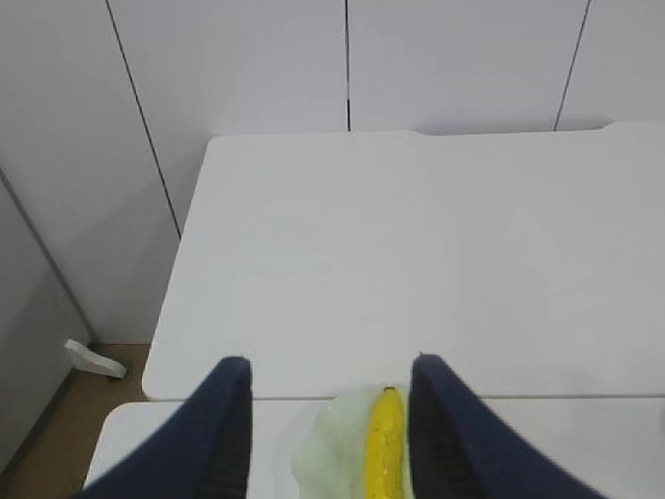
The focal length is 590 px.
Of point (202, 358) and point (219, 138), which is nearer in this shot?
point (202, 358)

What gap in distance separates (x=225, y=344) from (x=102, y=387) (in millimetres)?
1016

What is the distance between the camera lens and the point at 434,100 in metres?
1.116

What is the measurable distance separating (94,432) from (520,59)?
1.361m

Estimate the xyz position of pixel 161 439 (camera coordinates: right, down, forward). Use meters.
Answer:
(-0.025, 0.028, 0.086)

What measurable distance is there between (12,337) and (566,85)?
4.335 feet

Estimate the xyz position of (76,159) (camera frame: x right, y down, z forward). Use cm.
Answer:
(-53.6, -18.9, 123.1)

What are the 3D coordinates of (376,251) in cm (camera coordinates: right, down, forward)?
(7.0, 0.4, 92.5)

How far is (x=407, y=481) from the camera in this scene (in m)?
0.670

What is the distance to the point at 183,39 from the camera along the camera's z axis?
102.7cm

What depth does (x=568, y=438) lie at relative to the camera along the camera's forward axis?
702 millimetres

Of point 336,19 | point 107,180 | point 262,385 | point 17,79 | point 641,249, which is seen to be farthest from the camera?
point 107,180

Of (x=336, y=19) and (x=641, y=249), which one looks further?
(x=336, y=19)

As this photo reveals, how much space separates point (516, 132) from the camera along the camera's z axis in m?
1.165

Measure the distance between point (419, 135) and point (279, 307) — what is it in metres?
0.489

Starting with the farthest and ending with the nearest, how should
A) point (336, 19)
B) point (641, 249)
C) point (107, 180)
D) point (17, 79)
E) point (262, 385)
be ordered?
1. point (107, 180)
2. point (17, 79)
3. point (336, 19)
4. point (641, 249)
5. point (262, 385)

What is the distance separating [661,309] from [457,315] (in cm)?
27.6

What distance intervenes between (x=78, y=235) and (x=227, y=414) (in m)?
1.433

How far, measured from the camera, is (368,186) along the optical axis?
104.3 centimetres

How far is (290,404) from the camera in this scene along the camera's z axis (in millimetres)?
745

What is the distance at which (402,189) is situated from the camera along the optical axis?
103.3 cm

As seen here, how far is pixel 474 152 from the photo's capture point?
1.103 metres

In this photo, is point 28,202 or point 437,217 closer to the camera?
point 437,217
